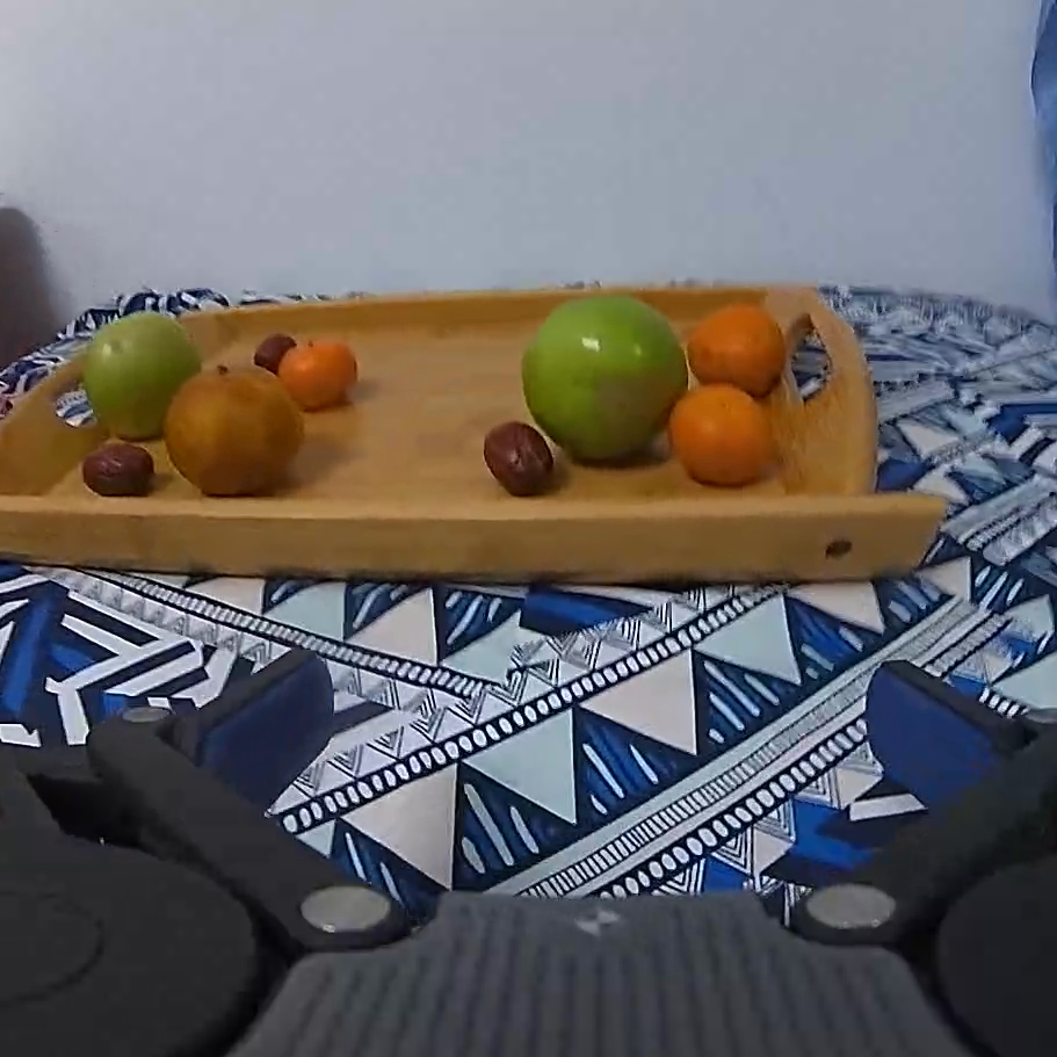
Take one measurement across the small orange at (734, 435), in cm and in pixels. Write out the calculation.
Actual size: about 3.5 cm
Opposite edges: (668, 435), (772, 435)
Size in the image = 772 - 668 = 104 px
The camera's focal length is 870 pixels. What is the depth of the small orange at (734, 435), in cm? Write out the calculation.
Depth = focal length * actual size / size in the image = 870 * 3.5 / 104 = 29.3 cm
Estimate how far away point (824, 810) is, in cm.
18.2
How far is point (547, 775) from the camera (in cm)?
19.6
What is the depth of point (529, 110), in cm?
63.7
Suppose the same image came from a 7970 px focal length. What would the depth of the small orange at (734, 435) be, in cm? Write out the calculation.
Depth = focal length * actual size / size in the image = 7970 * 3.5 / 104 = 268.2 cm
